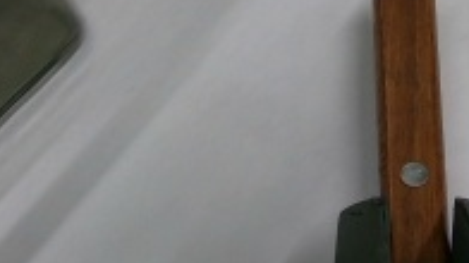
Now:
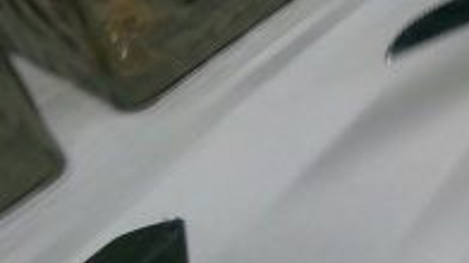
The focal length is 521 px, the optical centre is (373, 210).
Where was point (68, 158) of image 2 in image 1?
[85, 20]
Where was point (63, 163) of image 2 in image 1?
[80, 27]
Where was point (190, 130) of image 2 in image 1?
out of view
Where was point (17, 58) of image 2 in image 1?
out of view
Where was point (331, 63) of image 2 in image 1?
out of view
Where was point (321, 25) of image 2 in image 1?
out of view
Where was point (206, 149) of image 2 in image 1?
out of view
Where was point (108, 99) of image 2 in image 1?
out of view
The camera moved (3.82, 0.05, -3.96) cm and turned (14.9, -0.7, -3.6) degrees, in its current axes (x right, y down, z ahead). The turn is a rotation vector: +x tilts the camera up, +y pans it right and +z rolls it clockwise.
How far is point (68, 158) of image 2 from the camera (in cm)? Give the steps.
Match in image 1: (85, 20)
Lens distortion: small
Without the rotation = (85, 20) rotated by (-14.9, 0.7, 3.6) degrees = (118, 148)
Shift in x = 118 - 68 = 50 px
Pixels from centre = 118 - 373 = -255 px
Depth = (focal length × move right - pixels from centre × move ahead) / shift = (521 × 3.82 - (-255) × (-3.96)) / 50 = (1990.22 - 1009.8) / 50 = 980.42 / 50 = 19.6 cm
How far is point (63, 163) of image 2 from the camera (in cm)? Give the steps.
Match in image 1: (80, 27)
Lens distortion: small
Without the rotation = (80, 27) rotated by (-14.9, 0.7, 3.6) degrees = (112, 154)
Shift in x = 112 - 63 = 49 px
Pixels from centre = 112 - 373 = -261 px
Depth = (focal length × move right - pixels from centre × move ahead) / shift = (521 × 3.82 - (-261) × (-3.96)) / 49 = (1990.22 - 1033.56) / 49 = 956.66 / 49 = 19.5 cm
